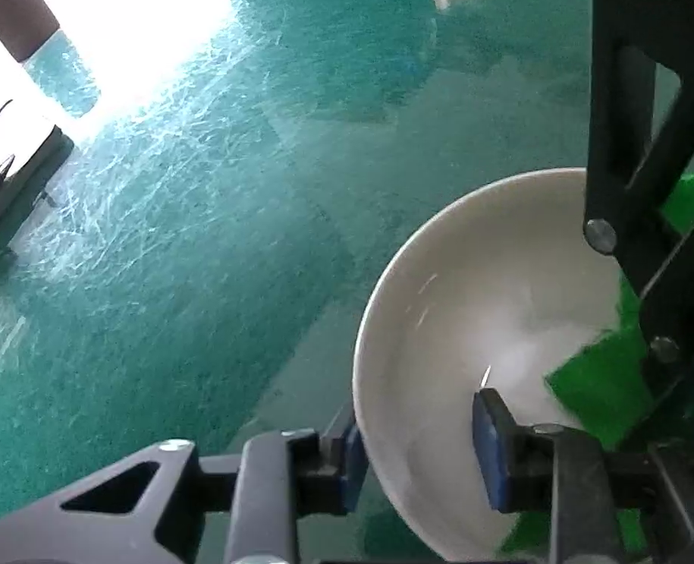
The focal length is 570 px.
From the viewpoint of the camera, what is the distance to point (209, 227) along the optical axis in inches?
10.17

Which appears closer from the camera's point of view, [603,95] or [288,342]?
[603,95]

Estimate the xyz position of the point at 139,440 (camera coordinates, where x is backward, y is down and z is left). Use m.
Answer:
(-0.216, 0.064, 0.087)

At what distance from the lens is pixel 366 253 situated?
0.742 feet

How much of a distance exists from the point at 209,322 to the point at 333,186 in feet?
0.26

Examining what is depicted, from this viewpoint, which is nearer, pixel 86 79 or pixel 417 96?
pixel 417 96

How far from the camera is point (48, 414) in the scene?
0.24m

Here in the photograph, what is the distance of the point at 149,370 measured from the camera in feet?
0.76

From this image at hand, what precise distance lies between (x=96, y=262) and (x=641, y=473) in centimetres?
26.4

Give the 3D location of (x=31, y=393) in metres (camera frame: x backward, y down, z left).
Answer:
(-0.245, 0.054, 0.158)

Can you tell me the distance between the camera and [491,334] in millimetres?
156

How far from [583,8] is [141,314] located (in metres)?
0.27

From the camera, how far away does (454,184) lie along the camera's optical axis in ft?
0.75

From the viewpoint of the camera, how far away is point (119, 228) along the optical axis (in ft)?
0.91

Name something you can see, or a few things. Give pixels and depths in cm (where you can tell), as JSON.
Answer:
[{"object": "table", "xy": [267, 127], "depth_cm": 28.0}, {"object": "bowl", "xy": [456, 294]}, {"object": "cloth", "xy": [601, 393]}]

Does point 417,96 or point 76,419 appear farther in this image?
point 417,96

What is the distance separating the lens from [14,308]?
27.8cm

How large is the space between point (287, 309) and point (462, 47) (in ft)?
0.53
